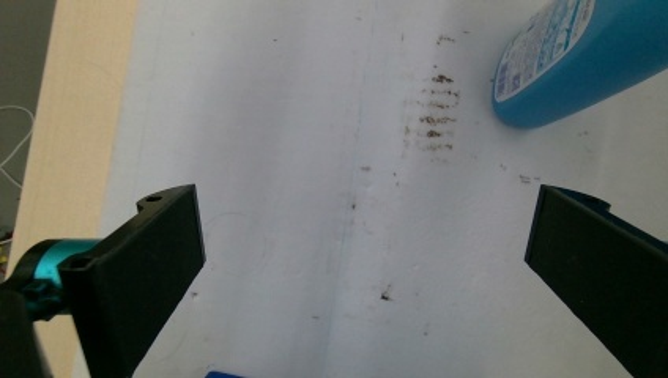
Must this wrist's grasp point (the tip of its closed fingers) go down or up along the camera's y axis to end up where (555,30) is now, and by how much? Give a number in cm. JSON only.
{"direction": "up", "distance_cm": 9.8}

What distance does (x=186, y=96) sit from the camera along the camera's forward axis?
0.941 feet

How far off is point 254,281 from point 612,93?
265 mm

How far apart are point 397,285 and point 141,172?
23.2 centimetres

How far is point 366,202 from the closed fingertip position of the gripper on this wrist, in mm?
163

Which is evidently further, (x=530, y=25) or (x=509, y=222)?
(x=509, y=222)

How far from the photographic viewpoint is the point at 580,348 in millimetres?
263

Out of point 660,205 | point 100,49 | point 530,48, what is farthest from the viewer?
point 100,49

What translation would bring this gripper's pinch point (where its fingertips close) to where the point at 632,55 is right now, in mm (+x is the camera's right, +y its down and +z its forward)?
(123, -67, 38)

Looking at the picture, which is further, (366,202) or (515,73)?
(366,202)

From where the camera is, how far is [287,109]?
0.924ft

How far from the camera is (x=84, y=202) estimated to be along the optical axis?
307 millimetres

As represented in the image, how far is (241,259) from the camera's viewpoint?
10.98 inches

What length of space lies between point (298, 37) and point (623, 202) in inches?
11.45

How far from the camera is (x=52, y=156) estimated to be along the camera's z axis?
31.2 centimetres

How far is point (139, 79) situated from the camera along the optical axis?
0.289 m

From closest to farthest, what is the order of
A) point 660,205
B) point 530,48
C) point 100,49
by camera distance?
point 530,48, point 660,205, point 100,49

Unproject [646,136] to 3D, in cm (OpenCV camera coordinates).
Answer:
(24.5, -4.2, 26.7)

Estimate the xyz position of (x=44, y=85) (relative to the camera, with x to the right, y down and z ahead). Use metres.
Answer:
(-0.270, -0.096, 0.316)

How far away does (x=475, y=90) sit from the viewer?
274mm

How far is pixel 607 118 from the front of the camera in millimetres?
268

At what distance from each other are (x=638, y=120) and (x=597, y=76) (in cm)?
14.5

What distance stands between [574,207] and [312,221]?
210mm

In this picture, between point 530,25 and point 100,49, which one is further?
point 100,49

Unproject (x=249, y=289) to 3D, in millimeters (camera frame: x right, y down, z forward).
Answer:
(-69, 81, 278)

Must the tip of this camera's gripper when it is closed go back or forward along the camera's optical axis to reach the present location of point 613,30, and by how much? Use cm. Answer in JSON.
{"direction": "forward", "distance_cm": 3.7}

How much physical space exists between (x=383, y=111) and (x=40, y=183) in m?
0.318
